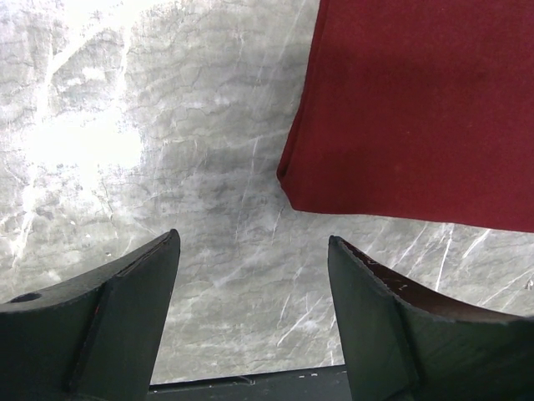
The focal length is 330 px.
> Fingertips to the maroon cloth at (412,127), what's the distance?
11.2 cm
